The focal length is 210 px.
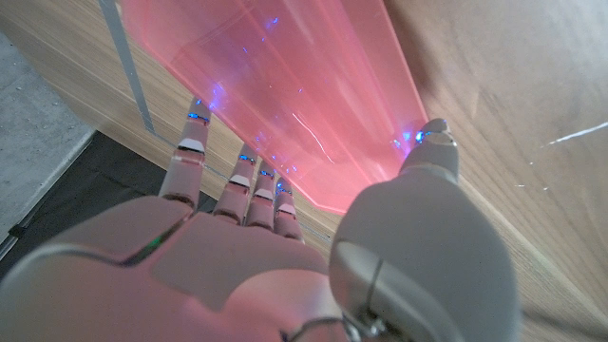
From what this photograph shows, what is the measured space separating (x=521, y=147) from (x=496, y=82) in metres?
0.058

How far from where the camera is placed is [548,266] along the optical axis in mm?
255

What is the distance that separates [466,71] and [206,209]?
2.464ft

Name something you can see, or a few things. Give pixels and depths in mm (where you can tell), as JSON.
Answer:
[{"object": "translucent pink pencil case", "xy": [304, 85]}, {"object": "wooden desk", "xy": [514, 104], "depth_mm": 127}]

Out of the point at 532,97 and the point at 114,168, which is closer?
the point at 532,97

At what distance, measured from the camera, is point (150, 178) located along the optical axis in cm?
68.1

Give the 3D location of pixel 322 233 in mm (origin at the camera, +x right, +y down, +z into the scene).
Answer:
(56, 130, 518)

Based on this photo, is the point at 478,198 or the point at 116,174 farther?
the point at 116,174

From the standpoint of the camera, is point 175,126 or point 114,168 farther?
point 114,168

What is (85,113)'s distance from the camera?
51.0 centimetres

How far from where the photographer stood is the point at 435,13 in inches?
4.26

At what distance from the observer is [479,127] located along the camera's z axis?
14.8 centimetres

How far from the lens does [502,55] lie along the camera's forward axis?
11.0 centimetres

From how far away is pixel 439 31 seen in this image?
0.374 feet

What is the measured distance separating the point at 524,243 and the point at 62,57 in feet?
2.191

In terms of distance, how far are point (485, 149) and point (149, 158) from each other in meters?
0.719

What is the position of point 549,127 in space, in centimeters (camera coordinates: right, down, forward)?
(15.3, -2.7, 12.9)

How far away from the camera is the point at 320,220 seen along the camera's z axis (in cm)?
44.4
